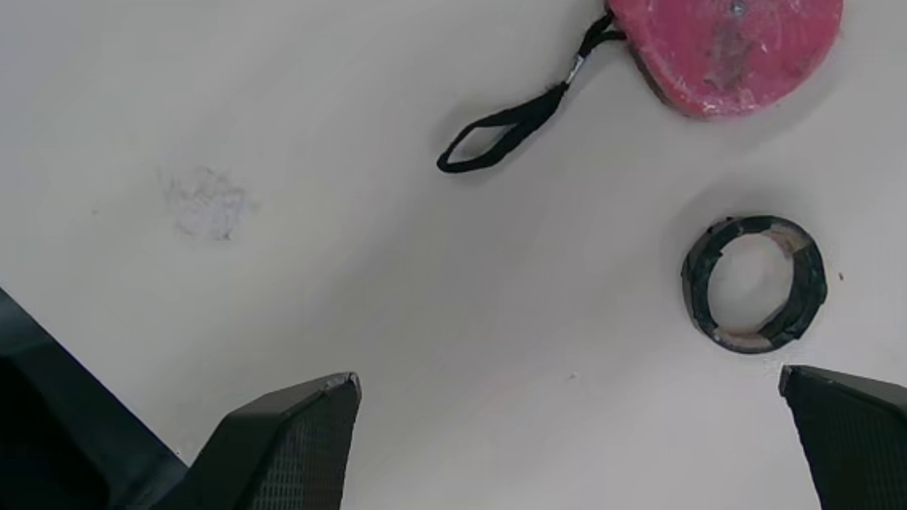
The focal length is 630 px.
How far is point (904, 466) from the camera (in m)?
0.07
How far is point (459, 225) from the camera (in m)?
0.20
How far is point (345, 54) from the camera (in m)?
0.19
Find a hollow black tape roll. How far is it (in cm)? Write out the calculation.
Location: (807, 295)
Edge pixels: (683, 292), (824, 277)
Size in pixels = sqrt((824 - 683)^2 + (292 - 277)^2) = 142 px
Real size ≈ 4.3 cm
Distance from the camera = focal length * real size / size in pixels = 630 * 4.3 / 142 = 19.1 cm
